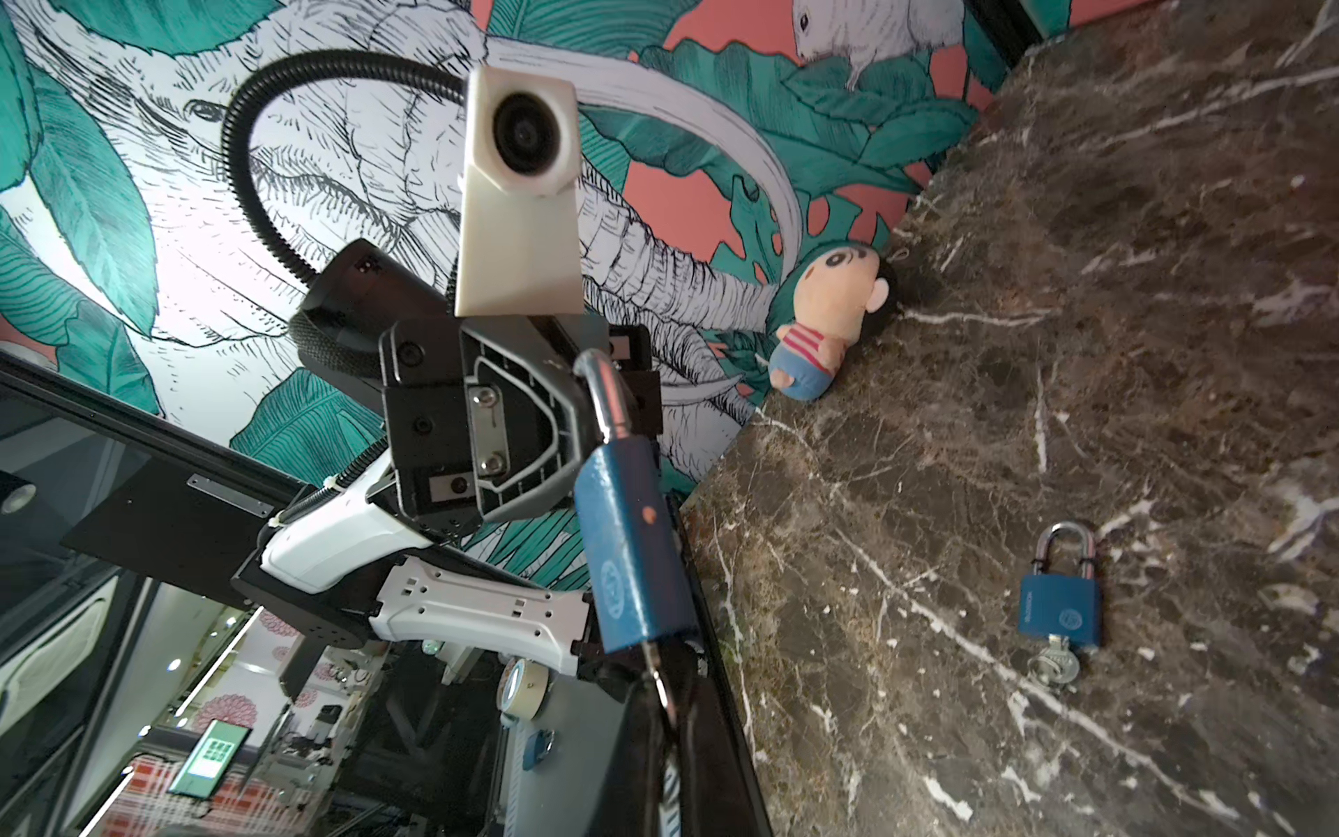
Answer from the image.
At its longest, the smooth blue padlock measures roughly 2.8 in.
